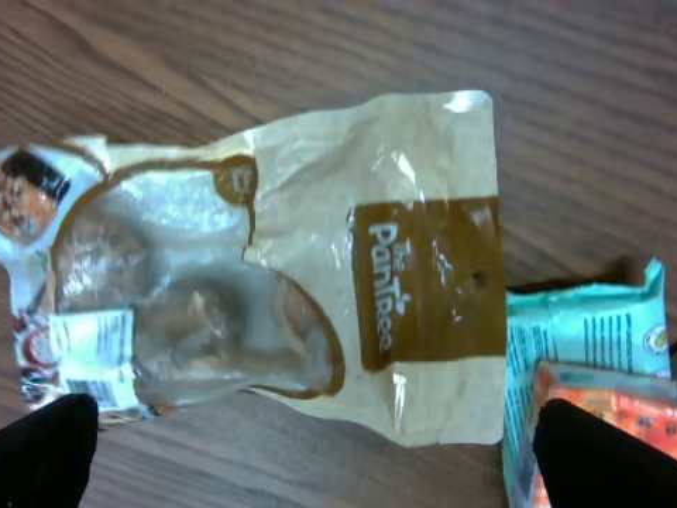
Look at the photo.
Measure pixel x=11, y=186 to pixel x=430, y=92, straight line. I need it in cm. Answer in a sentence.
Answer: It's about 18.6 cm.
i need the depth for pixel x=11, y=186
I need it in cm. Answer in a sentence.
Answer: I'd estimate 18.8 cm.
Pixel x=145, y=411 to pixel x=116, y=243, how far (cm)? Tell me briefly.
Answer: About 8.0 cm apart.
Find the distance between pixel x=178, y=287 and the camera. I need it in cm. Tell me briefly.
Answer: 20.5 cm or so.
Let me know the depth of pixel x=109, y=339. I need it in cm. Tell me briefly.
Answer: Somewhere near 20.0 cm.
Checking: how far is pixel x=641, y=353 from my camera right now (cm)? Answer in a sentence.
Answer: Its depth is about 18.6 cm.
